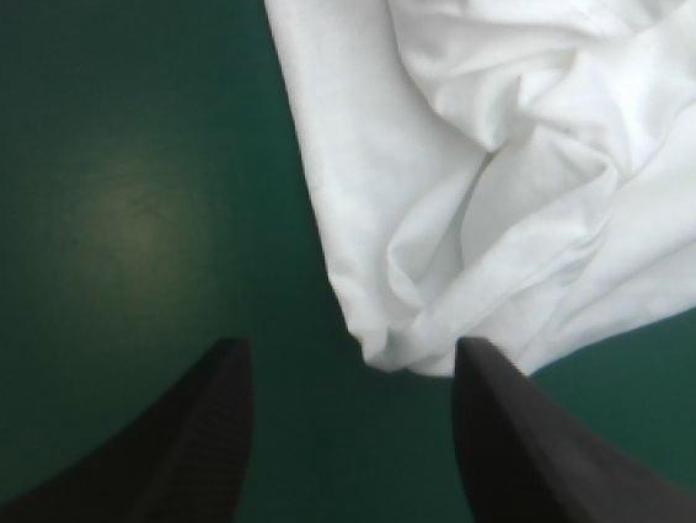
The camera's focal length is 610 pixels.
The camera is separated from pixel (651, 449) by 213 millimeters.
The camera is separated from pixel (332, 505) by 226 millimeters.
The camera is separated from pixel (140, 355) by 217 millimeters.
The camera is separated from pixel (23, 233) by 209 millimeters.
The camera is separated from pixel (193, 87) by 194 millimeters.
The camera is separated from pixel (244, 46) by 190 millimeters.
